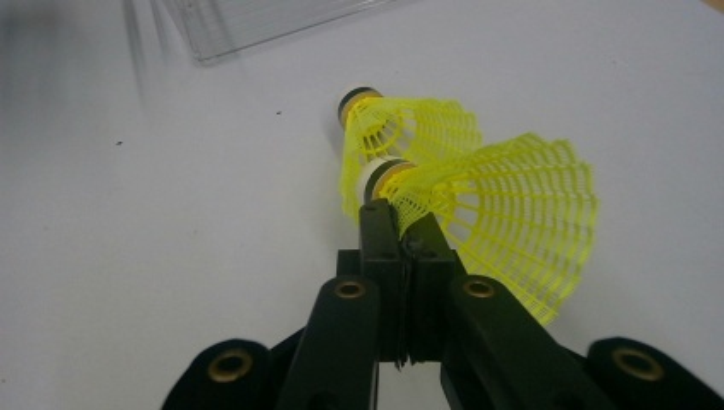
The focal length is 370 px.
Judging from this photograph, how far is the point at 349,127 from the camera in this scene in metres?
0.178

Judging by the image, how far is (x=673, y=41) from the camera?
234 mm

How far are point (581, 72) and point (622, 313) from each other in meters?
0.147

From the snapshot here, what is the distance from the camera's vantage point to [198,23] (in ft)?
0.885

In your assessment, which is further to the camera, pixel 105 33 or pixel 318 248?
pixel 105 33

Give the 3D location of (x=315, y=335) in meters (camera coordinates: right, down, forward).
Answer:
(-0.008, 0.021, 0.061)

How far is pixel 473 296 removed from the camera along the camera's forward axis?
0.071 meters

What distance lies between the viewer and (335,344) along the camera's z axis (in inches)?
2.32

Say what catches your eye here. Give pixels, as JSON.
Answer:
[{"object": "clear plastic tray", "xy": [256, 26]}]

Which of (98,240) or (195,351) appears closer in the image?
(195,351)

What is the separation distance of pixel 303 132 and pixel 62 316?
5.68 inches

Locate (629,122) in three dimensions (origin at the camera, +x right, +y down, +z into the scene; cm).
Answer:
(14.8, -4.6, 20.4)

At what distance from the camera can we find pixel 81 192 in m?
0.200

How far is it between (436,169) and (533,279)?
2.42 inches

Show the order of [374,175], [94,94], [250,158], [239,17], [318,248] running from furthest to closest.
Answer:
[239,17] > [94,94] > [250,158] > [318,248] > [374,175]

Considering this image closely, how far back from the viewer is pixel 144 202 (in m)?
0.194

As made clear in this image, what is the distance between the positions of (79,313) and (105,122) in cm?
12.0

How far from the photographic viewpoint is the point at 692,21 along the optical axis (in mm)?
242
